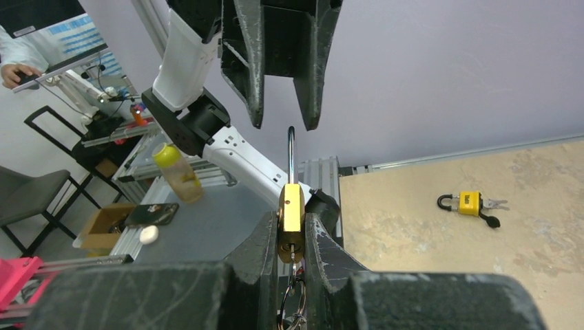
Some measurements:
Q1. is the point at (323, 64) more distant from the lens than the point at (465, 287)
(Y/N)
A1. Y

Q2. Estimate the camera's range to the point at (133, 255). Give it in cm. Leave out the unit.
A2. 72.6

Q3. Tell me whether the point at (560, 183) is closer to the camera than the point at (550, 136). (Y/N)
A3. Y

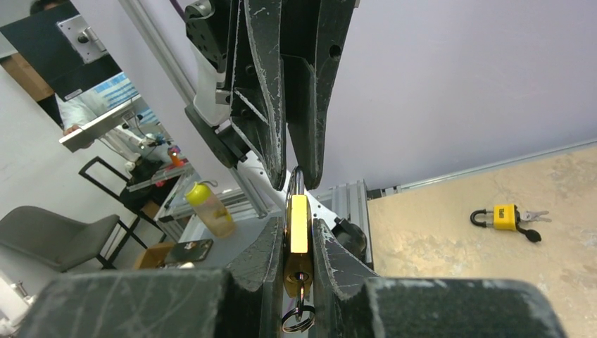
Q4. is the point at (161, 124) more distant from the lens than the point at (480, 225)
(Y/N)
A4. Y

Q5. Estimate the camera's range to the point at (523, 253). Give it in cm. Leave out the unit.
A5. 51.4

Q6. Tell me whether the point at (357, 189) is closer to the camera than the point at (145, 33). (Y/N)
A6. N

